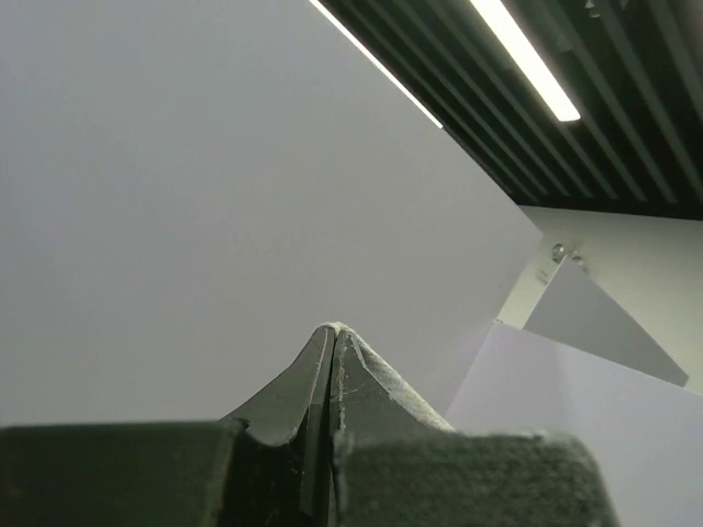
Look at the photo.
The range from the camera to point (34, 382) is 25 in.
From point (385, 334) to point (34, 382) it is 25 in.
The camera depth at point (385, 334) is 38 in.
Measured from the camera, point (331, 37) is 29 in away.
Point (438, 88) sits 115 in from the camera.
The segment joining point (502, 226) and point (600, 367) has a length of 15 in.
Point (438, 88) lies at a distance from point (331, 37) of about 94 in.
From the lens, point (600, 367) is about 36 in away.
